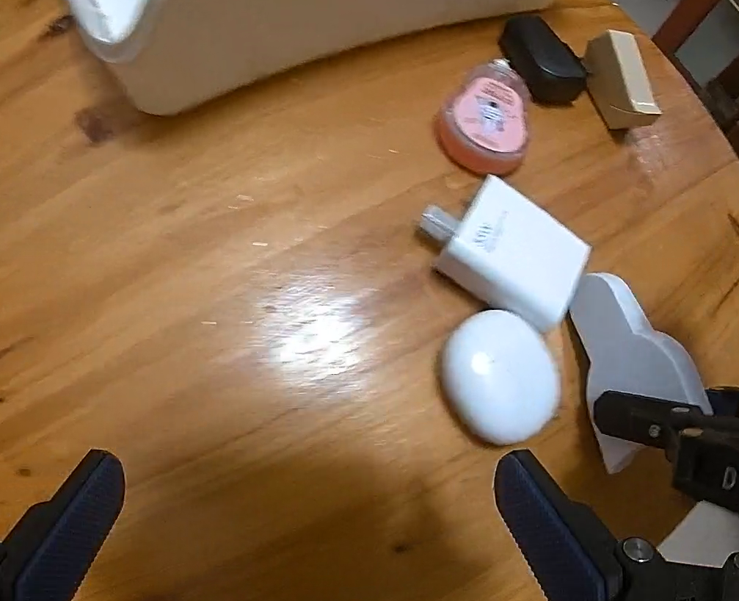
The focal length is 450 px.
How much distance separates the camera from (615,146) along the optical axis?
237 millimetres

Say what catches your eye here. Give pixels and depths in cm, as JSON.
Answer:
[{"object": "white bin", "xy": [304, 3], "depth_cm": 16.5}, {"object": "oval case", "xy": [499, 386], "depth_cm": 16.5}, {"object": "round wooden table", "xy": [82, 275], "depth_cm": 17.0}]

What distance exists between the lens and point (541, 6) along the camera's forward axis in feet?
0.830

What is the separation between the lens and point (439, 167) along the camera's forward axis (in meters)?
0.209

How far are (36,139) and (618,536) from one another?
36.6cm

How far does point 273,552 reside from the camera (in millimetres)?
155

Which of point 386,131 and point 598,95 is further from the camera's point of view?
point 598,95

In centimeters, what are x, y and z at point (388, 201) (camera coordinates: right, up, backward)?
(0.9, 4.4, -20.0)

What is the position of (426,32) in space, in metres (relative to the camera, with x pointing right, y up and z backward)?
(0.039, 0.160, -0.235)

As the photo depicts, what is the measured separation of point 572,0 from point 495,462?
344 millimetres

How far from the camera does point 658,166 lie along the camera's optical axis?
24.1cm

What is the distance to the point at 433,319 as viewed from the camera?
0.189 m

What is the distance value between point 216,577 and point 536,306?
0.167 metres

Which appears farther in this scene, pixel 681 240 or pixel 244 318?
pixel 681 240

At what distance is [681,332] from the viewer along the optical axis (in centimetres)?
21.2

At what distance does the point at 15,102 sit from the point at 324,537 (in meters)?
0.287

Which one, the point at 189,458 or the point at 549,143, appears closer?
the point at 189,458

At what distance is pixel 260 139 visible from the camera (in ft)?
0.653
